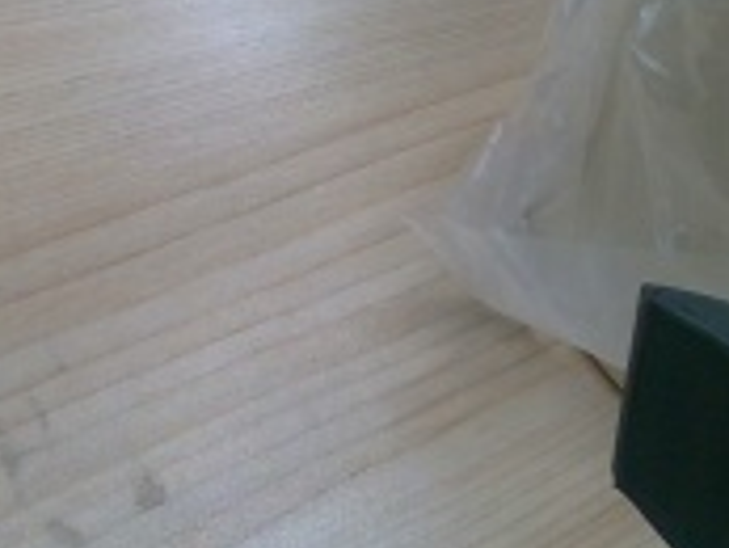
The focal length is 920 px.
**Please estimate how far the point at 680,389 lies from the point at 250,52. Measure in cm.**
The vector from the point at 680,389 to the point at 250,52 has a length of 17.1 centimetres.

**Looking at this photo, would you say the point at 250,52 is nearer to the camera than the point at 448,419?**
nope

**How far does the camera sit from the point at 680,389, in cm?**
The camera is separated from the point at 680,389 by 9.7 centimetres.

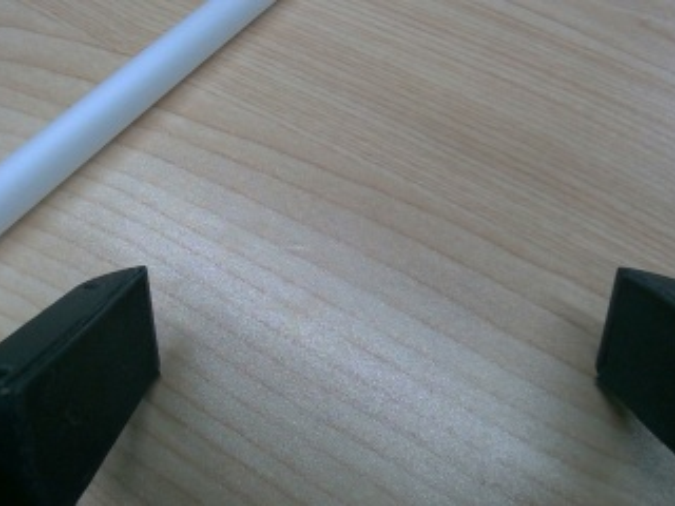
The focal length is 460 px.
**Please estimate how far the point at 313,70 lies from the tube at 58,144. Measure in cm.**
The vector from the point at 313,70 to the tube at 58,144 has a length of 7.1 centimetres.

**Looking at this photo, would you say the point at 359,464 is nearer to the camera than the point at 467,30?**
yep

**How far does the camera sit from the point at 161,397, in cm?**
The camera is separated from the point at 161,397 by 9.5 centimetres.

